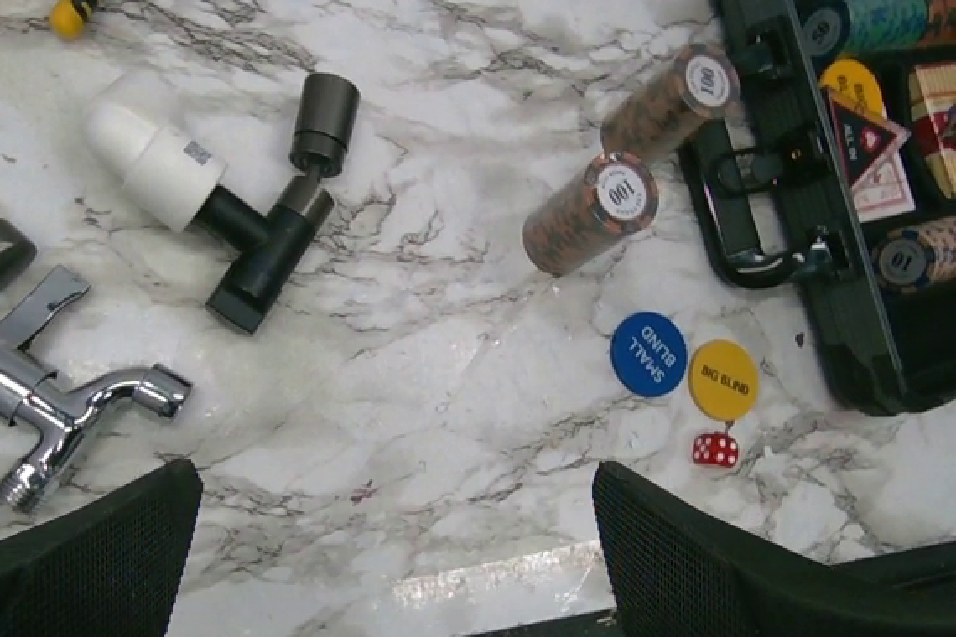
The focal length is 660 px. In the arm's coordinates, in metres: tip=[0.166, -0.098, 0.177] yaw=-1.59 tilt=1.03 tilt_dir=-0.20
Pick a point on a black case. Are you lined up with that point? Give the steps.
Black case: pixel (886, 349)
Where the gripper would land if lowered vertically: (306, 477)
Error right in the image ≈ 0.316 m
Error up in the image ≈ 0.071 m
Image right, in the arm's axes = (cos(yaw), sin(yaw)) = (cos(-1.59), sin(-1.59)) = (-0.019, -1.000)
Image up, in the arm's axes = (-sin(yaw), cos(yaw)) = (1.000, -0.019)
Move = error right × image right + error up × image up = 0.316 × (-0.019, -1.000) + 0.071 × (1.000, -0.019) = (0.065, -0.317) m
New position = tip + move = (0.166, -0.098) + (0.065, -0.317) = (0.231, -0.415) m
Length of the move = √(0.065² + (-0.317)²) = 0.324 m
Lined up (within 0.02 m)? 0.324 ≥ 0.02, so no
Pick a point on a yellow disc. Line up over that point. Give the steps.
Yellow disc: pixel (723, 379)
Where the gripper would land if lowered vertically: (306, 477)
Error right in the image ≈ 0.241 m
Error up in the image ≈ 0.057 m
Image right, in the arm's axes = (cos(yaw), sin(yaw)) = (cos(-1.59), sin(-1.59)) = (-0.019, -1.000)
Image up, in the arm's axes = (-sin(yaw), cos(yaw)) = (1.000, -0.019)
Move = error right × image right + error up × image up = 0.241 × (-0.019, -1.000) + 0.057 × (1.000, -0.019) = (0.052, -0.242) m
New position = tip + move = (0.166, -0.098) + (0.052, -0.242) = (0.218, -0.340) m
Length of the move = √(0.052² + (-0.242)²) = 0.248 m
Lined up before the move (within 0.02 m)? 0.248 ≥ 0.02, so no
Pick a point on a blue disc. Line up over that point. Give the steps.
Blue disc: pixel (648, 351)
Where the gripper would land if lowered vertically: (306, 477)
Error right in the image ≈ 0.189 m
Error up in the image ≈ 0.071 m
Image right, in the arm's axes = (cos(yaw), sin(yaw)) = (cos(-1.59), sin(-1.59)) = (-0.019, -1.000)
Image up, in the arm's axes = (-sin(yaw), cos(yaw)) = (1.000, -0.019)
Move = error right × image right + error up × image up = 0.189 × (-0.019, -1.000) + 0.071 × (1.000, -0.019) = (0.067, -0.190) m
New position = tip + move = (0.166, -0.098) + (0.067, -0.190) = (0.233, -0.288) m
Length of the move = √(0.067² + (-0.190)²) = 0.201 m
Lined up before the move (within 0.02 m)? 0.201 ≥ 0.02, so no
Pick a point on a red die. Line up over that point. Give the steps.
Red die: pixel (715, 450)
Where the gripper would land if lowered vertically: (306, 477)
Error right in the image ≈ 0.223 m
Error up in the image ≈ 0.015 m
Image right, in the arm's axes = (cos(yaw), sin(yaw)) = (cos(-1.59), sin(-1.59)) = (-0.019, -1.000)
Image up, in the arm's axes = (-sin(yaw), cos(yaw)) = (1.000, -0.019)
Move = error right × image right + error up × image up = 0.223 × (-0.019, -1.000) + 0.015 × (1.000, -0.019) = (0.011, -0.223) m
New position = tip + move = (0.166, -0.098) + (0.011, -0.223) = (0.177, -0.321) m
Length of the move = √(0.011² + (-0.223)²) = 0.223 m
Lined up before the move (within 0.02 m)? 0.223 ≥ 0.02, so no
